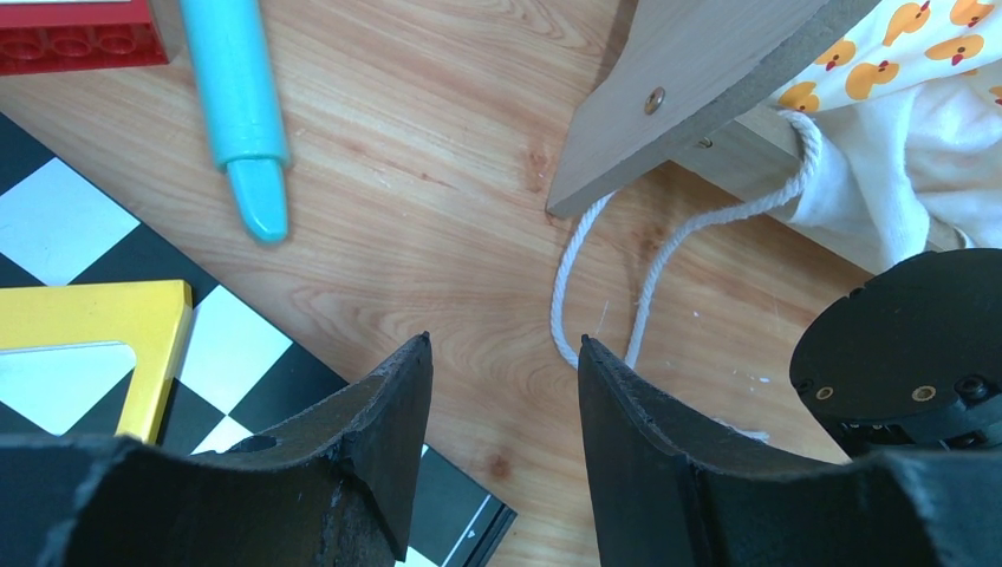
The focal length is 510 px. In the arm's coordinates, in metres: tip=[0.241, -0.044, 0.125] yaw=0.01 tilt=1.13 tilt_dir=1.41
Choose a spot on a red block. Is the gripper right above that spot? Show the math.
Red block: at (60, 36)
Going straight down, the gripper lands at: (420, 367)
Error right in the image ≈ -0.158 m
Error up in the image ≈ 0.126 m
Image right, in the arm's axes = (cos(yaw), sin(yaw)) = (cos(0.01), sin(0.01)) = (1.000, 0.010)
Image up, in the arm's axes = (-sin(yaw), cos(yaw)) = (-0.010, 1.000)
Move = error right * image right + error up * image up = -0.158 * (1.000, 0.010) + 0.126 * (-0.010, 1.000) = (-0.159, 0.124) m
Target = tip + move = (0.241, -0.044) + (-0.159, 0.124) = (0.082, 0.080) m
Distance to move = sqrt((-0.159)^2 + 0.124^2) = 0.202 m
Lined up (within 0.02 m)? 0.202 >= 0.02, so no
